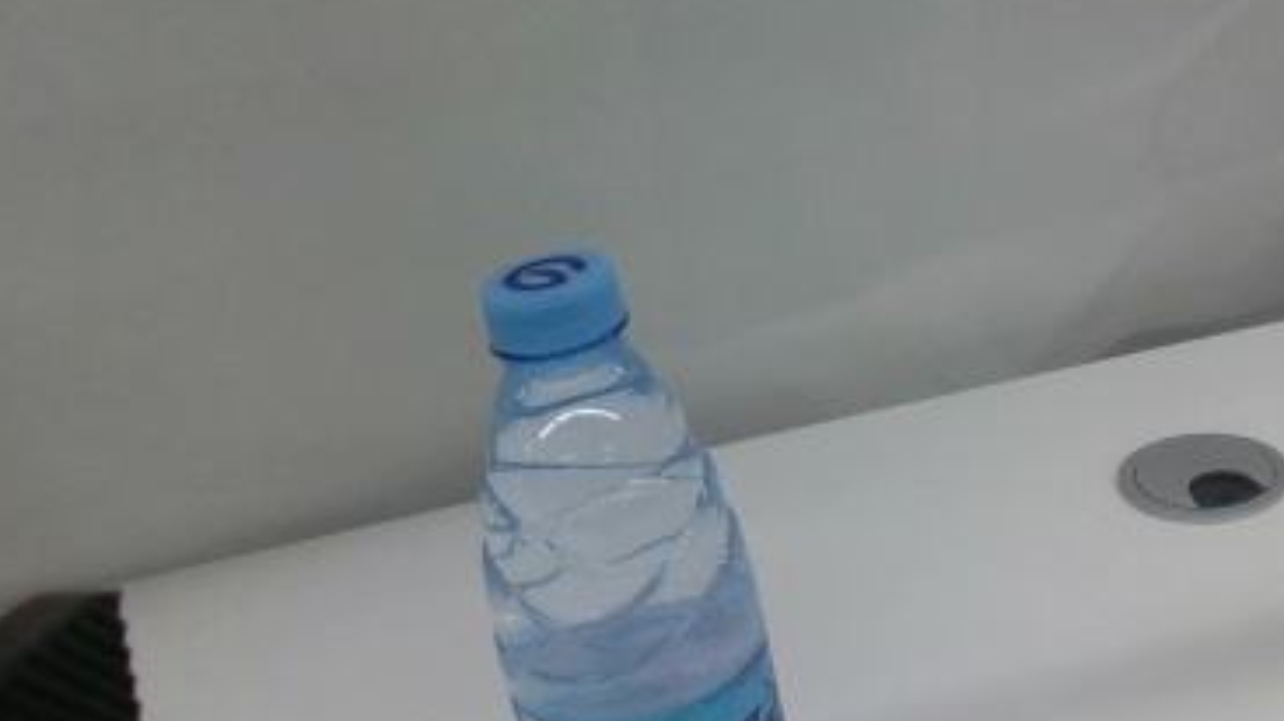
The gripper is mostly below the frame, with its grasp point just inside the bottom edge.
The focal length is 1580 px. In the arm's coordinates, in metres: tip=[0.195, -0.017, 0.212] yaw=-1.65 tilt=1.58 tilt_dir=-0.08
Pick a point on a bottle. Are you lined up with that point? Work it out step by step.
Bottle: pixel (617, 568)
Going straight down, the gripper lands: below the image
Offset right in the image ~ -0.055 m
Offset up in the image ~ 0.226 m
Image right, in the arm's axes = (cos(yaw), sin(yaw)) = (cos(-1.65), sin(-1.65)) = (-0.079, -0.997)
Image up, in the arm's axes = (-sin(yaw), cos(yaw)) = (0.997, -0.079)
Move = offset right * image right + offset up * image up = -0.055 * (-0.079, -0.997) + 0.226 * (0.997, -0.079) = (0.230, 0.037) m
Target = tip + move = (0.195, -0.017) + (0.230, 0.037) = (0.425, 0.020) m
Distance to move = sqrt(0.230**2 + 0.037**2) = 0.233 m
Lined up (within 0.02 m)? 0.233 >= 0.02, so no
